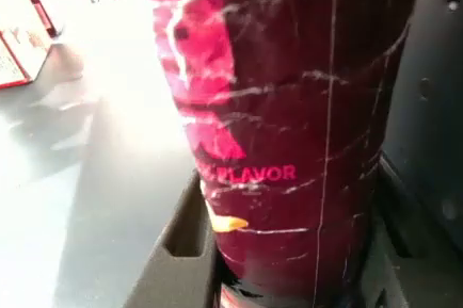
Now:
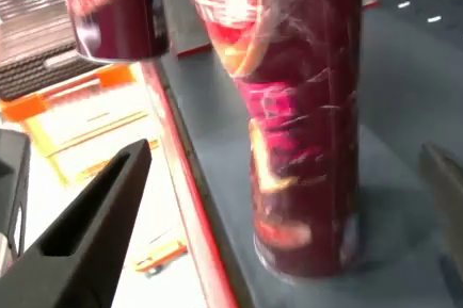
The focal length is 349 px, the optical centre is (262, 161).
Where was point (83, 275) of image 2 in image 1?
on the gripper
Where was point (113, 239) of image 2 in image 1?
on the gripper
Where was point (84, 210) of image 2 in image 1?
on the gripper
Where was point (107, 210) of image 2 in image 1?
on the gripper
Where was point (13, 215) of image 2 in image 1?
out of view
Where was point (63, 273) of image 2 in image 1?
on the gripper
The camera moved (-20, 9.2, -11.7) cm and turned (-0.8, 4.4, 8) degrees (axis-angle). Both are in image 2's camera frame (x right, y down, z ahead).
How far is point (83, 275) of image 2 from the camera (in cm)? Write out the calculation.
In image 1: it moves with the camera, so can't triangulate
Depth ≈ 7.5 cm
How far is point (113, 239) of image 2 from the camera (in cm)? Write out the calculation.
In image 1: it moves with the camera, so can't triangulate
Depth ≈ 9.0 cm
